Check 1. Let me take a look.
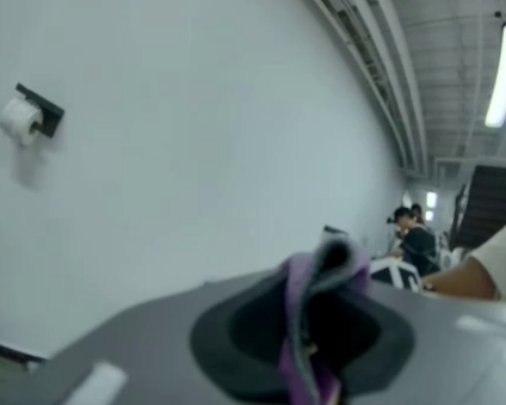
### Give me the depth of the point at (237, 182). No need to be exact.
0.83 meters.

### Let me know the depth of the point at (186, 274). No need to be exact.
0.77 meters.

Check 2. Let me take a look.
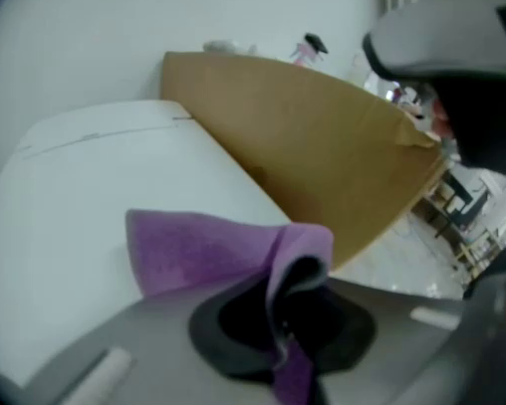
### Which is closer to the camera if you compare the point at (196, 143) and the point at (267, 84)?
The point at (267, 84).

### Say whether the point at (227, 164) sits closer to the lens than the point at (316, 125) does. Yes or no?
No.

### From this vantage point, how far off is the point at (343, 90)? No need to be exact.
0.13 meters.

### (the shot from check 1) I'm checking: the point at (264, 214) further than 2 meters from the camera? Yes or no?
No.

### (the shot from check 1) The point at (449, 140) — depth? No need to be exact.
1.58 meters.

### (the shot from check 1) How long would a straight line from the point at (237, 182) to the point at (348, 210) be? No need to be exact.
1.15 meters.

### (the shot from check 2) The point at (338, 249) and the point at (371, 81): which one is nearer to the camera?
The point at (338, 249).

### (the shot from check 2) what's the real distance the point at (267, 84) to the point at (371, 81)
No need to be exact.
4.04 meters.

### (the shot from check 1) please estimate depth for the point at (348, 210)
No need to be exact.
1.49 meters.

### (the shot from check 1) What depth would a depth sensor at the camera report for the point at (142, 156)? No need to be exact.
0.60 meters.

